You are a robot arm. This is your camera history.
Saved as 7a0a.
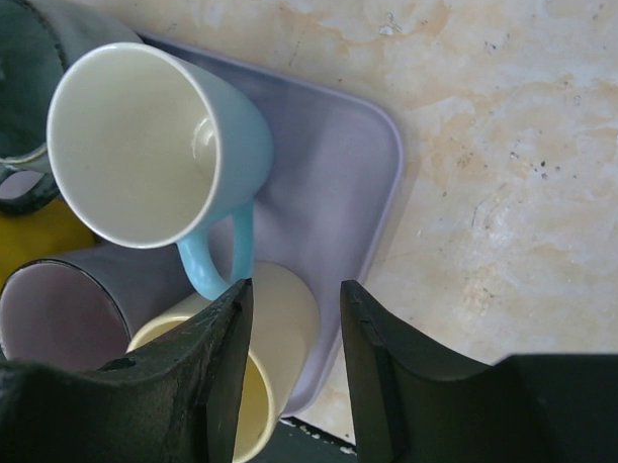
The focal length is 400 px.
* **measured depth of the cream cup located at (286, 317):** 21.9 cm
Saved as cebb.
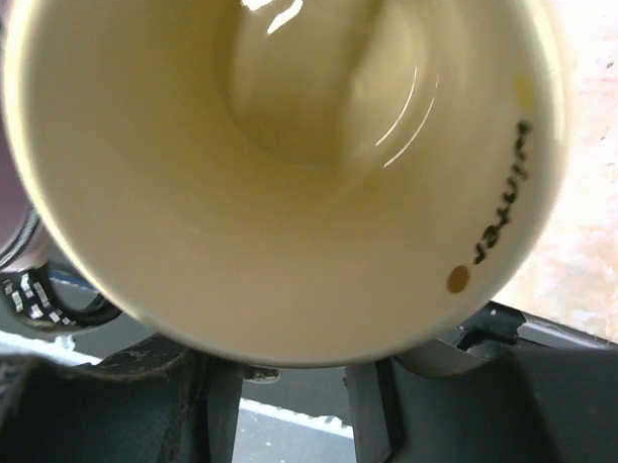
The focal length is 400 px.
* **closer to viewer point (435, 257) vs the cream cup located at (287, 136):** Point (435, 257)
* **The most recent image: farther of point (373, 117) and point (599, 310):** Point (599, 310)
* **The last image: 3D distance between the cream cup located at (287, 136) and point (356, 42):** 3.7 cm
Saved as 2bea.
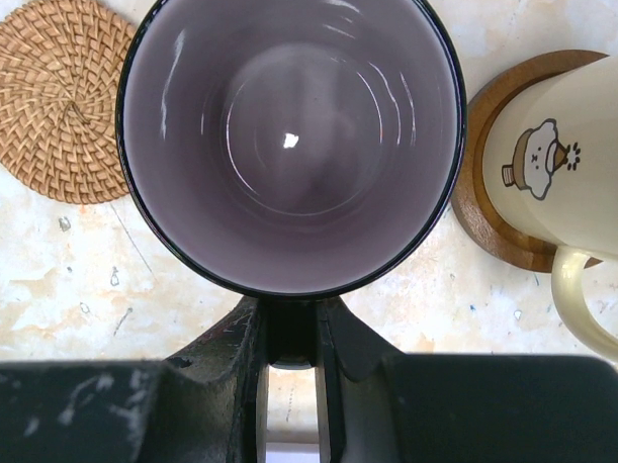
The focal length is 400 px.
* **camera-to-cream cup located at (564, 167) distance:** 13.3 cm
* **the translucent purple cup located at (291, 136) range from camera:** 13.1 cm
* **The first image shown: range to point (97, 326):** 27.6 cm
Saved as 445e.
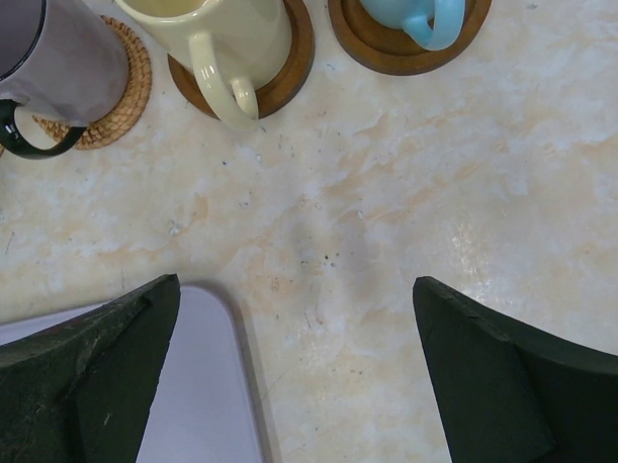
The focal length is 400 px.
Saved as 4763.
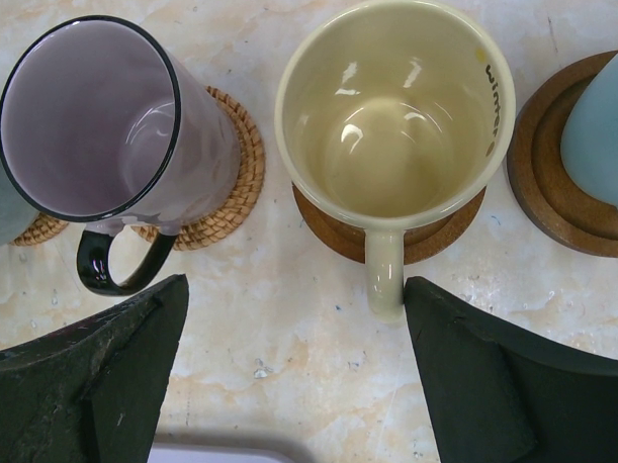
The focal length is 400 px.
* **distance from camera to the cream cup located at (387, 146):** 21.9 cm
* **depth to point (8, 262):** 27.8 cm
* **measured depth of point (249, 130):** 24.6 cm
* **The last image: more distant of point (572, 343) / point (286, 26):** Point (286, 26)
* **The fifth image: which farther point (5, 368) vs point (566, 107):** Point (566, 107)
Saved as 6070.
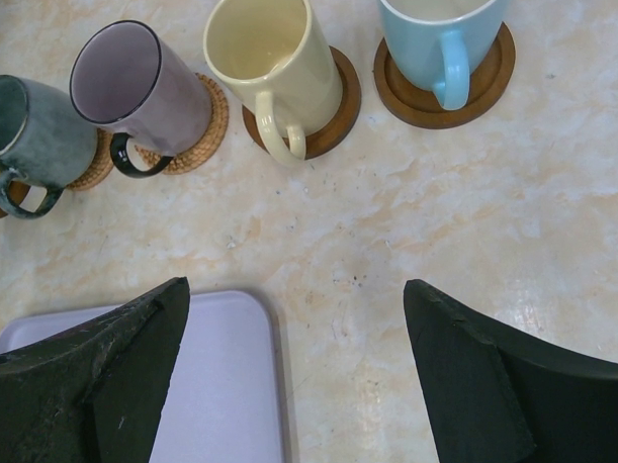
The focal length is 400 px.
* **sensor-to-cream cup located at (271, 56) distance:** 33.7 cm
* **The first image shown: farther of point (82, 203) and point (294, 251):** Point (294, 251)
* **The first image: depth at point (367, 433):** 9.0 cm
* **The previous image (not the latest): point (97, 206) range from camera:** 19.8 cm
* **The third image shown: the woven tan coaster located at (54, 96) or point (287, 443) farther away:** Point (287, 443)
